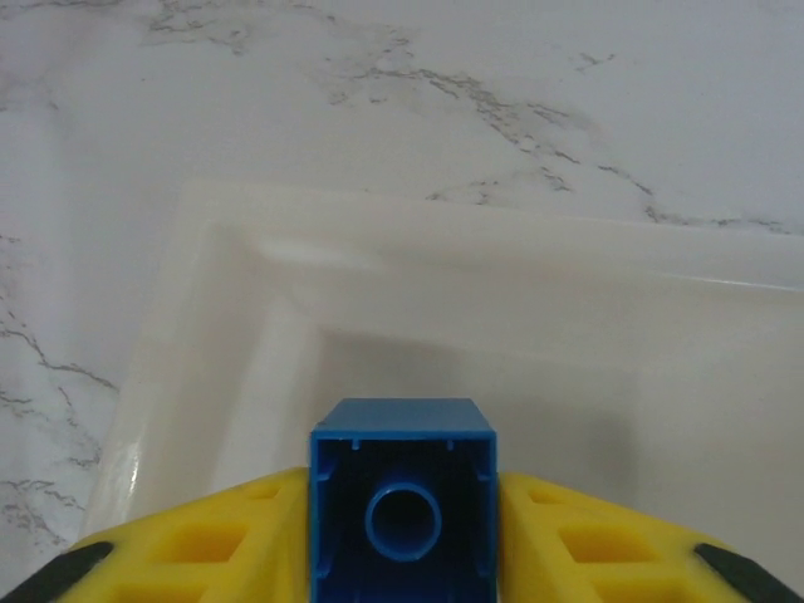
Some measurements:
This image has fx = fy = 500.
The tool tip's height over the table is 0.057 m.
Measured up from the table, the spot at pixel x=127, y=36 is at 0.000 m.
